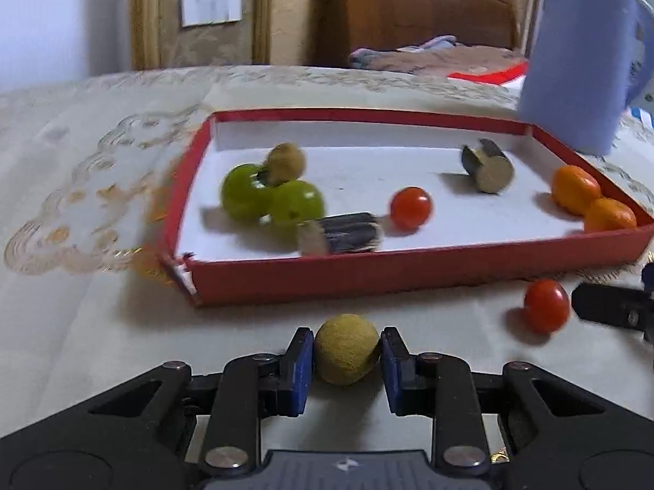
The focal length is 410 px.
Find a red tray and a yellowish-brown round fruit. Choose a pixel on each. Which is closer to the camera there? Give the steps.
Red tray: at (363, 155), depth: about 34.1 cm
Yellowish-brown round fruit: at (345, 343), depth: about 14.1 cm
Compare the depths: 14.1 < 34.1
Closer: yellowish-brown round fruit
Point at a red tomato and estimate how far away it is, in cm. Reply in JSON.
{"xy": [546, 301], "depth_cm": 18.5}
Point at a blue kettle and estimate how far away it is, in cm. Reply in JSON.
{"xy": [577, 91], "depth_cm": 41.9}
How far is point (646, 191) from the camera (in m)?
0.371
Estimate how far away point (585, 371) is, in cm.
17.0
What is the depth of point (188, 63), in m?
0.880
